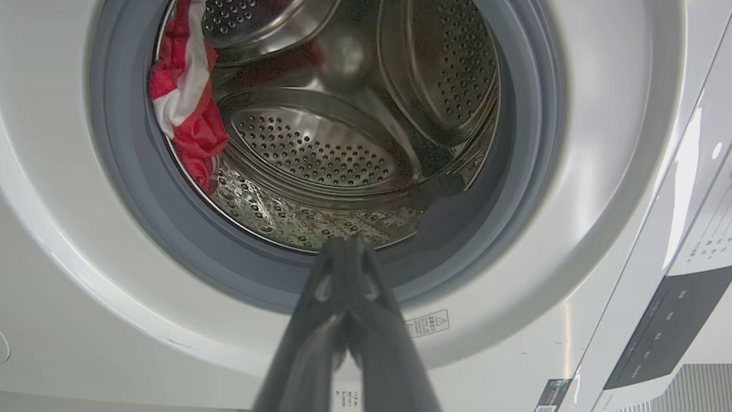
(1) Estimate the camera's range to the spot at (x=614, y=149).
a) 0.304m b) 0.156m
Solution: a) 0.304m
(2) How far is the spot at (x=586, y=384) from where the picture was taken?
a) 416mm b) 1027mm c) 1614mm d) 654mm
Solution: a) 416mm
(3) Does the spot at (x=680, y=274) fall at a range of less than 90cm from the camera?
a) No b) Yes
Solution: b) Yes
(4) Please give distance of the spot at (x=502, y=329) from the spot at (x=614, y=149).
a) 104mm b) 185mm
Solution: b) 185mm
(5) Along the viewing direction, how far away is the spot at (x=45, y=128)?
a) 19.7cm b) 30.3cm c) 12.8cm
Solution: b) 30.3cm
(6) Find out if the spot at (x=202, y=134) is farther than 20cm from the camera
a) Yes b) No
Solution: a) Yes
